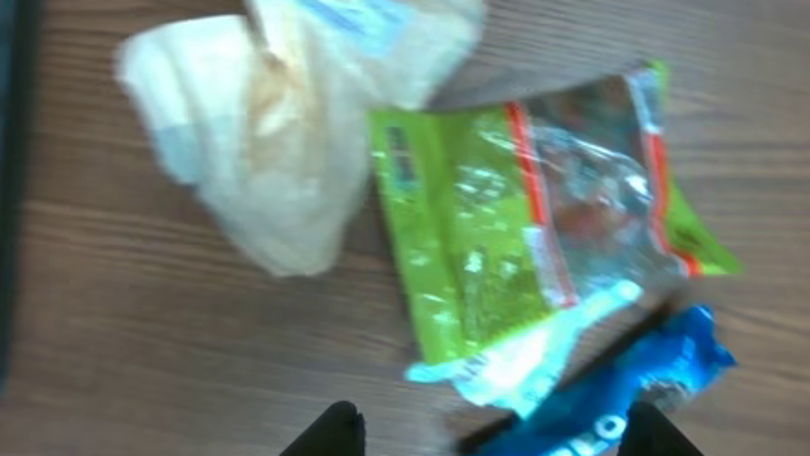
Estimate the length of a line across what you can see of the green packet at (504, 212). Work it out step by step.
Physical size: about 15.9 cm
Edges: (393, 242), (667, 169)
Size in the image = sqrt((667 - 393)^2 + (242 - 169)^2) = 284 px
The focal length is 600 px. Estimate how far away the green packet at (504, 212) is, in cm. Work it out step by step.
Depth = focal length * physical size / size in the image = 600 * 15.9 / 284 = 33.6 cm
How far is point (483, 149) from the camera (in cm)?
33.3
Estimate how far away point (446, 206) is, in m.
0.329
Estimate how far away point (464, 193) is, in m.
0.331
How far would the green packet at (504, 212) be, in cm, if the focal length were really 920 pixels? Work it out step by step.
Depth = focal length * physical size / size in the image = 920 * 15.9 / 284 = 51.5 cm
